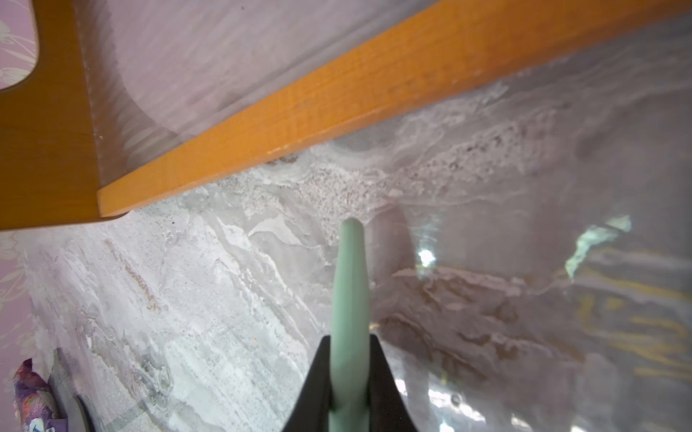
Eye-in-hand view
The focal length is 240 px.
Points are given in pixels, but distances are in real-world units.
The spot at pixel (503, 282) lies at a distance from the spot at pixel (510, 339) of about 2 cm.
Looking through the camera, the spot at pixel (510, 339) is about 8 cm away.
Along the camera's viewing axis, the spot at pixel (374, 367) is 8 cm out.
The distance between the lens and the spot at pixel (138, 324) is 23 cm.
The z-distance from the camera to the spot at pixel (123, 86) is 20 cm.
Measured from the camera, the spot at pixel (150, 163) is 14 cm away.
From the viewpoint of this photo, the spot at pixel (503, 282) is 8 cm away.
